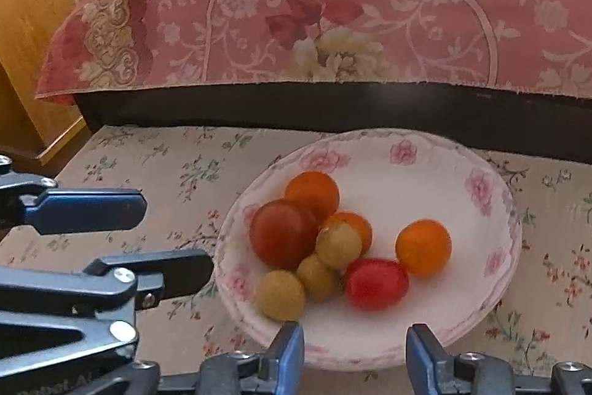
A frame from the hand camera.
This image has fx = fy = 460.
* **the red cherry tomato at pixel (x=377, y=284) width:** 1.4 inches
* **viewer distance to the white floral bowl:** 12.6 inches
